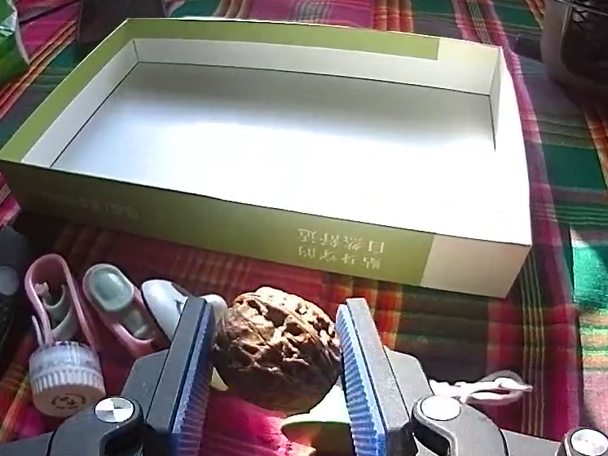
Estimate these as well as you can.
If you scanned the image starting at its left edge, which would you reach last, the white cap at x=68, y=382 or the brown wrinkled walnut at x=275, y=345?
the brown wrinkled walnut
Would a gripper nudging the white cap at x=68, y=382 straight to the image's closest side edge push it left or right?
left
Making a collage where they overlap and the real depth order is kept, which of the white cap at x=68, y=382 or the brown wrinkled walnut goes behind?
the white cap
